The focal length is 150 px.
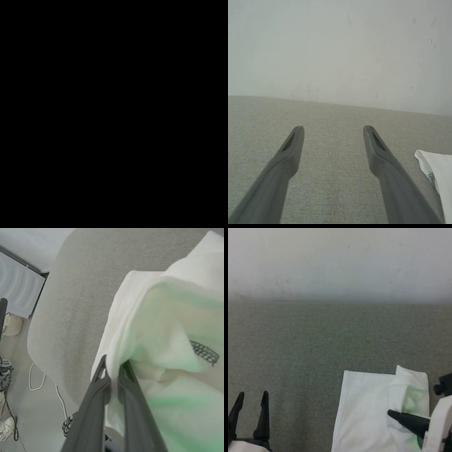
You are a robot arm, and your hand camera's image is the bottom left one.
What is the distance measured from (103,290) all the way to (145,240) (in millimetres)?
108

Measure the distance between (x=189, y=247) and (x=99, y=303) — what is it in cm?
15.9

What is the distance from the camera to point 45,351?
0.367 m

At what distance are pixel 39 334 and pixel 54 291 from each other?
0.121 metres

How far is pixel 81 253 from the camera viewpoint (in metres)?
0.379

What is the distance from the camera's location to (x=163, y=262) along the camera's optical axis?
213 mm

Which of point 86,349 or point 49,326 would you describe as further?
point 49,326

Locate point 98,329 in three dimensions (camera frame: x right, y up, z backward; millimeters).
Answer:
(-23, 18, -264)

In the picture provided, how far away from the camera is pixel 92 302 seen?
293 millimetres

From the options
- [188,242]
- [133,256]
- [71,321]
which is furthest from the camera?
[71,321]

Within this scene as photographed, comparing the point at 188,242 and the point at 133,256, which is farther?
the point at 133,256

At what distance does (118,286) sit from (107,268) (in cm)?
6.0

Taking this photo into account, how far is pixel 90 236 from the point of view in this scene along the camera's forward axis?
38.7cm

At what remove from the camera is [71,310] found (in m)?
0.330

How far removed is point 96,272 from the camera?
0.310 m

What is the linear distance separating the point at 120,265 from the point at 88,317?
0.354ft

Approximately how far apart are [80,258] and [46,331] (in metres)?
0.196

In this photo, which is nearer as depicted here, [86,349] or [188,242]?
[188,242]

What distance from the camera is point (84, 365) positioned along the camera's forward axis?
0.267m

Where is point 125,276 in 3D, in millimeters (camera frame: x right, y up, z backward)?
(22, 106, -255)

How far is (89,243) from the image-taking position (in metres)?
0.371

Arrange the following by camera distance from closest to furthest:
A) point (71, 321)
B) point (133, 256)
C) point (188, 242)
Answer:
point (188, 242), point (133, 256), point (71, 321)

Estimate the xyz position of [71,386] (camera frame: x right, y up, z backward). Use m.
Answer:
(-0.072, -0.084, -0.277)
